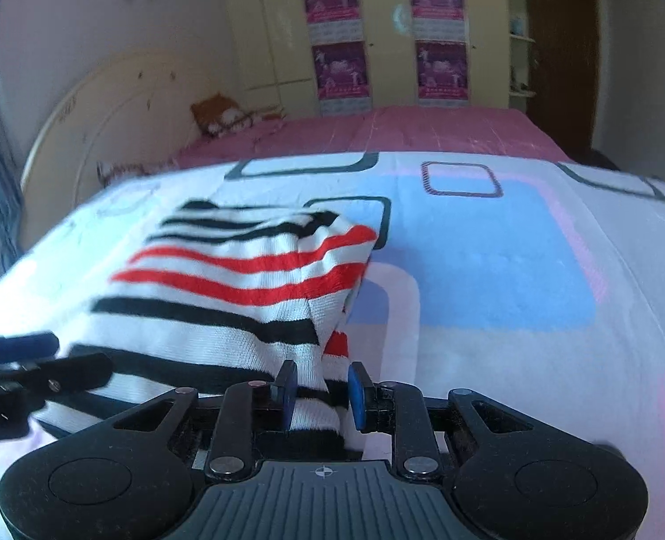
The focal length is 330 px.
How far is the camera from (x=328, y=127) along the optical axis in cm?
168.8

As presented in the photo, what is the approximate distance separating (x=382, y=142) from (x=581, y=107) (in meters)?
2.707

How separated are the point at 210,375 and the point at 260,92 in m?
2.630

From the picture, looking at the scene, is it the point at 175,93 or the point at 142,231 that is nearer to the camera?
the point at 142,231

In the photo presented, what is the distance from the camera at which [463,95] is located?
2129 millimetres

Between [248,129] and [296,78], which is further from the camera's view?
[296,78]

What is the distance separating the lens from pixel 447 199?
0.383 m

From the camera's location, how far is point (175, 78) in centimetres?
142.3

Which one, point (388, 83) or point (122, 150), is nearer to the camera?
point (122, 150)

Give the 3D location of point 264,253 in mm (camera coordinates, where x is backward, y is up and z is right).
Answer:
(-247, 13, -52)

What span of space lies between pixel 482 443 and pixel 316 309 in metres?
0.143

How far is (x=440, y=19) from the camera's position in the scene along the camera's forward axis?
5.825 ft

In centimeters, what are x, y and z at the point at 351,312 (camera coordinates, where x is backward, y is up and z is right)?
(-25.3, -3.2, 1.5)

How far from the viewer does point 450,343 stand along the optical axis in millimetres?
217

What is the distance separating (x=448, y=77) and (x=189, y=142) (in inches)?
73.00

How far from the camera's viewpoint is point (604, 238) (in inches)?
11.33

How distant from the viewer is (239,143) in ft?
5.190
